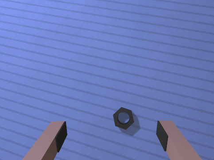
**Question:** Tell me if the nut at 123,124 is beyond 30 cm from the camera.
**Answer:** no

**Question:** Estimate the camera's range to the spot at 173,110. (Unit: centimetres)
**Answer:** 17.7

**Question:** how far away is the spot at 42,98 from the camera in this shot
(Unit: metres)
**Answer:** 0.212

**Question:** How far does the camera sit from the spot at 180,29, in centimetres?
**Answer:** 19.5

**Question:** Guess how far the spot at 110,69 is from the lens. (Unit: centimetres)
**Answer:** 20.2

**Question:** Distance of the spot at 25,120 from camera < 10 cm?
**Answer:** no

